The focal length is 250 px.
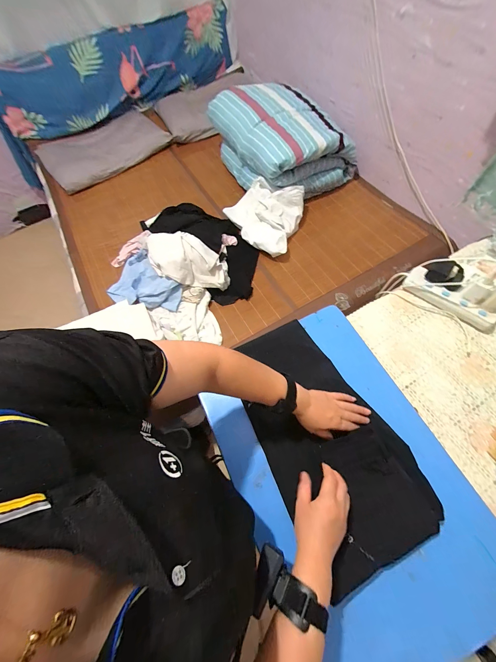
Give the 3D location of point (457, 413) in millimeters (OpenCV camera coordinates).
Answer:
(445, 176, 530)

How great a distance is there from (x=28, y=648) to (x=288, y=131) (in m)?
1.523

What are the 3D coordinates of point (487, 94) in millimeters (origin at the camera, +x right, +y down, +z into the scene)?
(794, -782, 826)

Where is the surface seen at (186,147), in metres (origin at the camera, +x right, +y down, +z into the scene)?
(-0.410, -1.219, 1.659)

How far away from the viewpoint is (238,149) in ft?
3.941

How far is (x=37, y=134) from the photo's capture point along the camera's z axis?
154.3 cm

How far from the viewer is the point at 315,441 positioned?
49.5cm

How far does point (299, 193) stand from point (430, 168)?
58.1 cm

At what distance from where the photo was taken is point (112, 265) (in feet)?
3.941

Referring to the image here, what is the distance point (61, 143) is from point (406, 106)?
6.485 ft

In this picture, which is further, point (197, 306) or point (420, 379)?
point (197, 306)

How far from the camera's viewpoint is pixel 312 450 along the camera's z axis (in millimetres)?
487

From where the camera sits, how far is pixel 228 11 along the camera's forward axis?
1.453m

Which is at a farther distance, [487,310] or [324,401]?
[487,310]

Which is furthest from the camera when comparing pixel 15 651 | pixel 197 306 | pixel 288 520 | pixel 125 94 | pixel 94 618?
pixel 125 94

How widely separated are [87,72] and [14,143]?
2.086ft

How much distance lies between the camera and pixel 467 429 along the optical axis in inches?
20.35

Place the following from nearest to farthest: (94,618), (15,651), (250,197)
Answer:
(15,651) → (94,618) → (250,197)

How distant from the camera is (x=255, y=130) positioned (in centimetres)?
115.4

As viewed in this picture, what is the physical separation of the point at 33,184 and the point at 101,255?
1.201 meters

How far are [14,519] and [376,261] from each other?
4.174 feet

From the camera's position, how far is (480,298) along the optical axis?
1.889 ft

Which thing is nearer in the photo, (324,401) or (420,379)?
(324,401)
